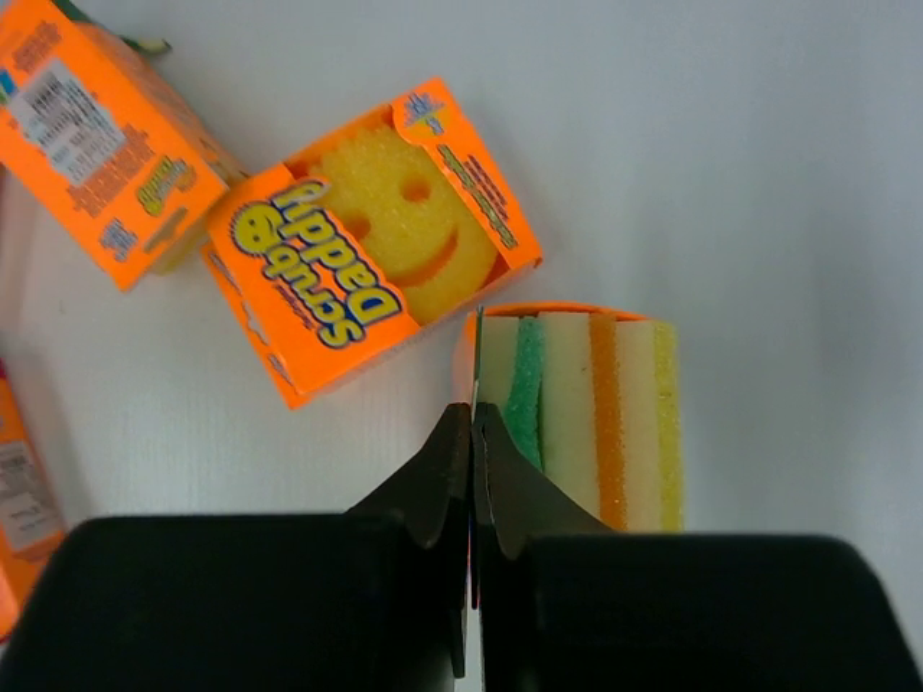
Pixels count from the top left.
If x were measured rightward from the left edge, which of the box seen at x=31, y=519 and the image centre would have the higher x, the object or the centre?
the centre
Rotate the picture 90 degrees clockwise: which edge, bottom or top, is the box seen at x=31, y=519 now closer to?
top
